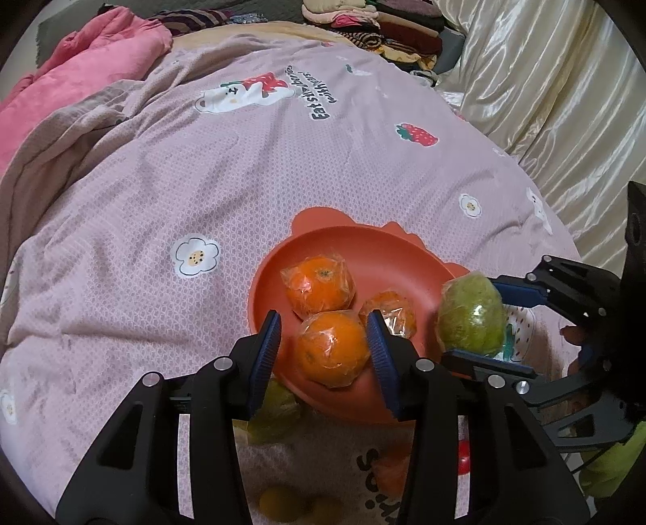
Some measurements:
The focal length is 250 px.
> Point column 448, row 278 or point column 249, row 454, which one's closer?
point column 249, row 454
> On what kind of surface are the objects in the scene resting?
They are resting on a bed covered with a pale pink, patterned fabric.
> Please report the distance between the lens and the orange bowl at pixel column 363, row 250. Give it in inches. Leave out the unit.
7.2
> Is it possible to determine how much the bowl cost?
The photo cannot show its price.
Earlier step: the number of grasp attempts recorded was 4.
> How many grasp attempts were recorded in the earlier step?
A total of 4 grasp attempts were recorded.
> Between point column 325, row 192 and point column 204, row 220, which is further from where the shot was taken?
point column 325, row 192
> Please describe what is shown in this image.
Black gripper jaws are positioned near a reddish-orange bowl holding plastic-wrapped orange fruits on a patterned bed cover, while another gripper at the right holds a wrapped green fruit, with folded fabrics and a shiny curtain in the background.
